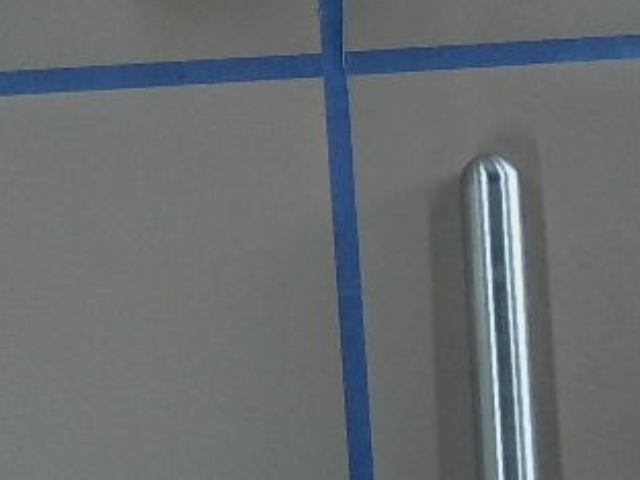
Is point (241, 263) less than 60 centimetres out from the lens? Yep
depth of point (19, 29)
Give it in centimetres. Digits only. 38.4
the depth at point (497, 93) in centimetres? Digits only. 38.4
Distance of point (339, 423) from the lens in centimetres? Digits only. 38.8
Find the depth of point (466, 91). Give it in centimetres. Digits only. 38.4
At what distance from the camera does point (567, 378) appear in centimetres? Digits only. 38.7
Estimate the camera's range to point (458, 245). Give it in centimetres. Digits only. 38.6
